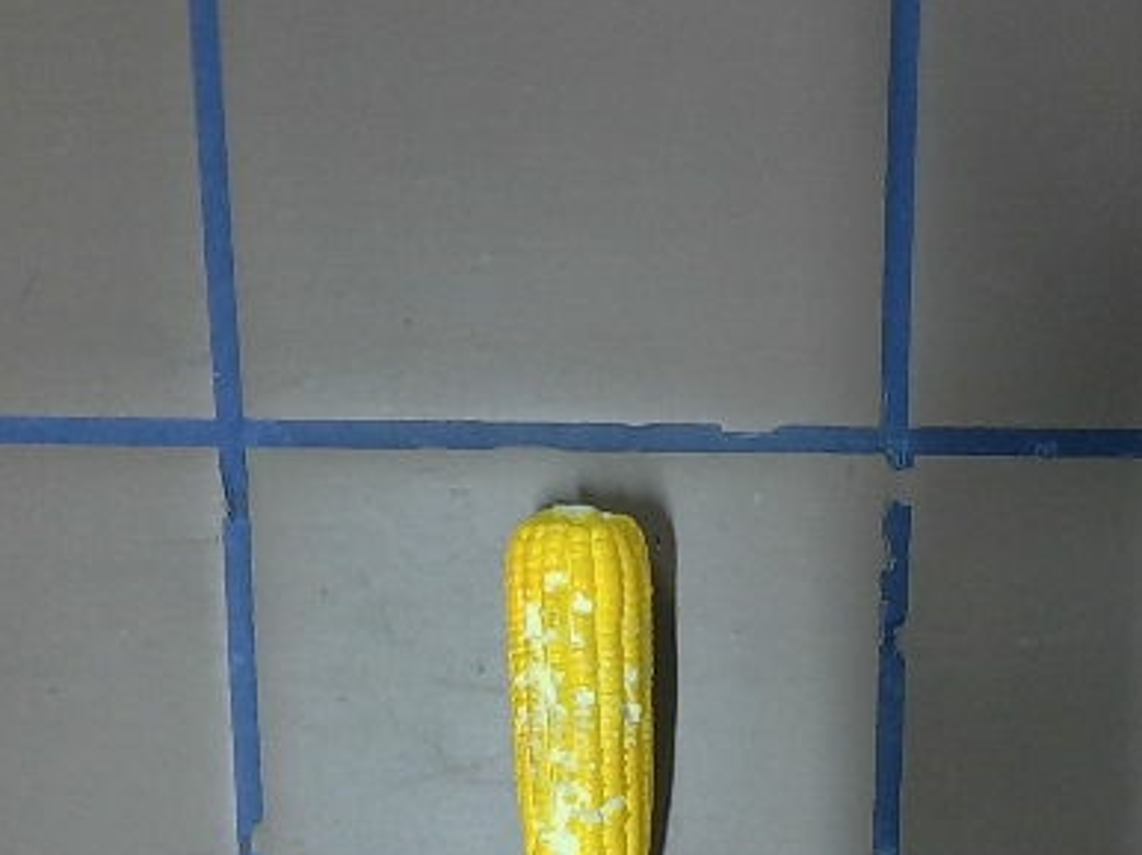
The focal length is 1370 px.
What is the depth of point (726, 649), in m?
0.506
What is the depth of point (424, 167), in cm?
47.7
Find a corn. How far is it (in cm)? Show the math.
Pixel: (587, 755)
Opposite edges: (513, 759), (652, 757)
Apparent span = √((652 - 513)² + (759 - 757)²) = 139 px
Actual span ≈ 4.9 cm
Distance = focal length × actual span / apparent span = 1370 × 4.9 / 139 = 48.3 cm
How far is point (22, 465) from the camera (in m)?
0.499
